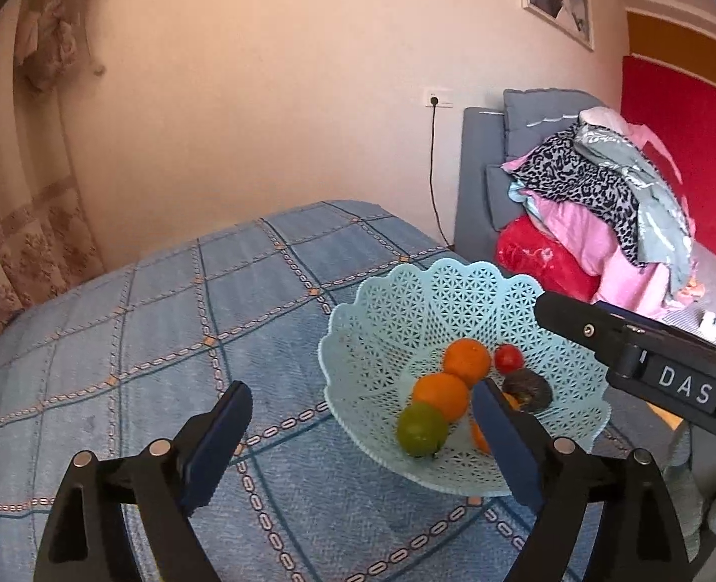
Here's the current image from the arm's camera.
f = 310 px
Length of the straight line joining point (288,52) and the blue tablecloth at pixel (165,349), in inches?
42.7 in
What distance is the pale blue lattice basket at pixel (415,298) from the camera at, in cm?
28.2 cm
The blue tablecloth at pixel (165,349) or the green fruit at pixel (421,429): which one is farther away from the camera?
The blue tablecloth
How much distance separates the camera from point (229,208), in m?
1.075 m
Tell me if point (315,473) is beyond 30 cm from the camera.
No
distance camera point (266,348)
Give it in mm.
283 mm
